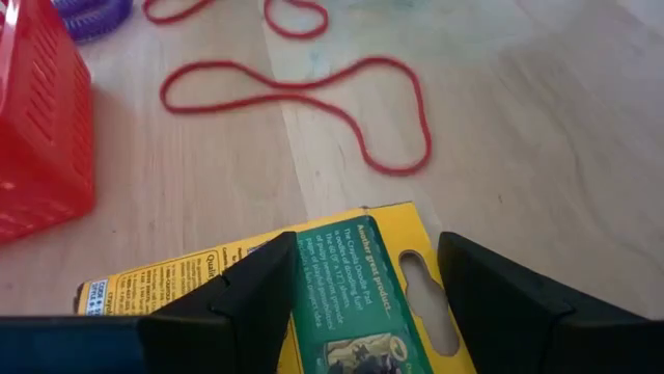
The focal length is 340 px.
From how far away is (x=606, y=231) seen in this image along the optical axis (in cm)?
10.3

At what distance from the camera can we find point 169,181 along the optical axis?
0.360 feet

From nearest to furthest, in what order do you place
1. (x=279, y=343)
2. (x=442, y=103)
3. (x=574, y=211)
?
(x=279, y=343) → (x=574, y=211) → (x=442, y=103)

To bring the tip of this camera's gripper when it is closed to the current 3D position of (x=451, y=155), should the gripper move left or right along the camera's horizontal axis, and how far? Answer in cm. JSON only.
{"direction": "right", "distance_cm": 3.0}

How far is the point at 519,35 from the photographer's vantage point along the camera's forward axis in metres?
0.141

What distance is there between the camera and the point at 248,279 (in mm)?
71

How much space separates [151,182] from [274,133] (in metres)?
0.044

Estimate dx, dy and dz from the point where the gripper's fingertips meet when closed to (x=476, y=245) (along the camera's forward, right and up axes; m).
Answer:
(-0.017, 0.029, 0.003)

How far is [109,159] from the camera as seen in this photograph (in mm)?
114

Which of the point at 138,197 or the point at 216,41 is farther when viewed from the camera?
the point at 216,41

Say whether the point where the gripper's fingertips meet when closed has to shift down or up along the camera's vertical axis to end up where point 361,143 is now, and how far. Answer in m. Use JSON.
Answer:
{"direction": "up", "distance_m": 0.034}

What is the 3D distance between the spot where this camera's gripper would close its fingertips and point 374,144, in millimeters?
35

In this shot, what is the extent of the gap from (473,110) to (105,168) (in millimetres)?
132

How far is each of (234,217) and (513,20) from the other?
0.145m

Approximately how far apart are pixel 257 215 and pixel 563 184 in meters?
0.100

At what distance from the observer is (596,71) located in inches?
5.19

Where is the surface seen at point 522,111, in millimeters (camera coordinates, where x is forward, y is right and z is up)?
(124, 70, 28)

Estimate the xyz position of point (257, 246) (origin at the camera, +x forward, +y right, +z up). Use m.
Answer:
(0.094, -0.021, -0.016)

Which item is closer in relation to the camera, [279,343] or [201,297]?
[201,297]

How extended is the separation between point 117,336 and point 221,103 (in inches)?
4.03

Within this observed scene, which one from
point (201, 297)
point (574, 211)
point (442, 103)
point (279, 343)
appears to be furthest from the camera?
point (442, 103)

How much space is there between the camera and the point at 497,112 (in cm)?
12.3

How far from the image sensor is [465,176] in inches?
4.40

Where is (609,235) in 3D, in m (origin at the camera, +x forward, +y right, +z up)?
(0.102, 0.085, -0.014)

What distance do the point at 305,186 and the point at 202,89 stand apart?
0.189ft

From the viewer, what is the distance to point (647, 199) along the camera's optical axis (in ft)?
0.352

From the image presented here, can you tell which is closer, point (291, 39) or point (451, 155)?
point (451, 155)
